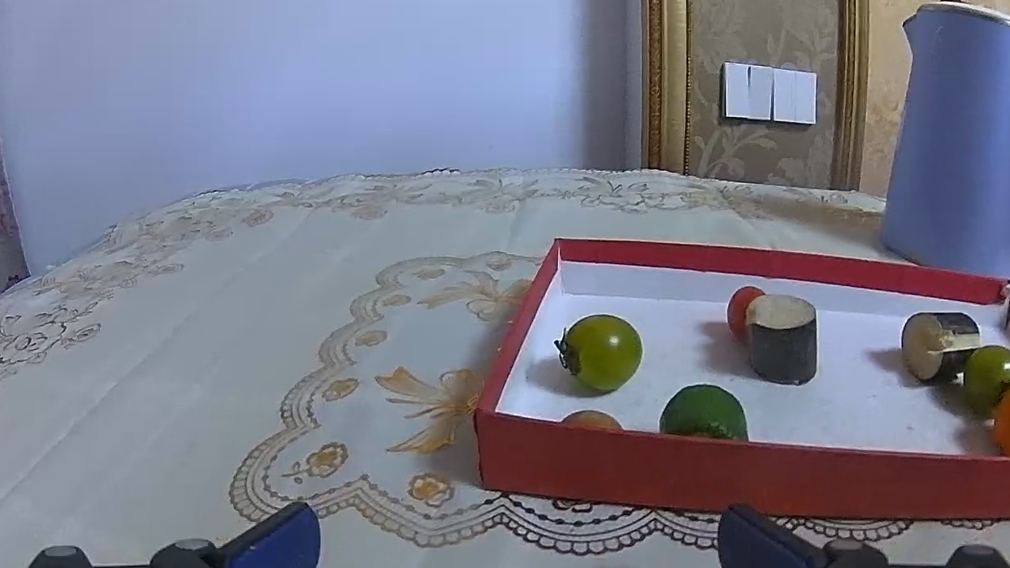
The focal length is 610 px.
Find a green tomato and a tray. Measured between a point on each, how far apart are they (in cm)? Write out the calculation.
Green tomato: pixel (601, 351), depth ~ 25.0 cm
Tray: pixel (831, 431), depth ~ 23.1 cm
Gap in the image plane ~ 10.3 cm
Depth gap = 25.0 - 23.1 = 1.9 cm
Distance = sqrt(gap in the image plane**2 + depth gap**2) = sqrt(10.3**2 + 1.9**2) = 10.5 cm
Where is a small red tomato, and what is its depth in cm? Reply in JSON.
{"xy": [746, 300], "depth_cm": 28.7}
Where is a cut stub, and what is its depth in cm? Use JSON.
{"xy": [782, 322], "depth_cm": 25.2}
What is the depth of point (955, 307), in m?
0.31
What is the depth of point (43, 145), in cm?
82.8
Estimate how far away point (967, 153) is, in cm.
35.7
